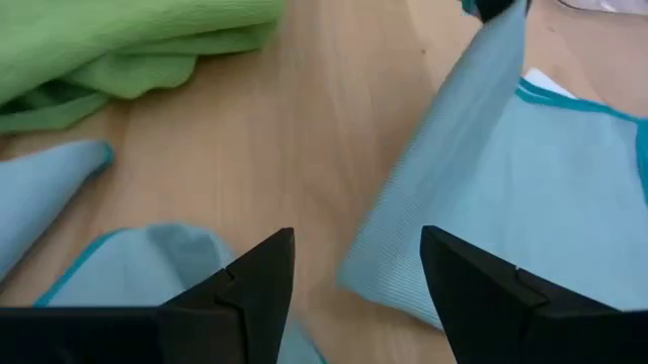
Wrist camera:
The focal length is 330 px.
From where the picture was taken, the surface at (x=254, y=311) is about seven centimetres away.
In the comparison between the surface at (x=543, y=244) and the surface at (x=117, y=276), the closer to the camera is the surface at (x=117, y=276).
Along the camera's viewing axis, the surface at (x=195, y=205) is sixteen centimetres out.
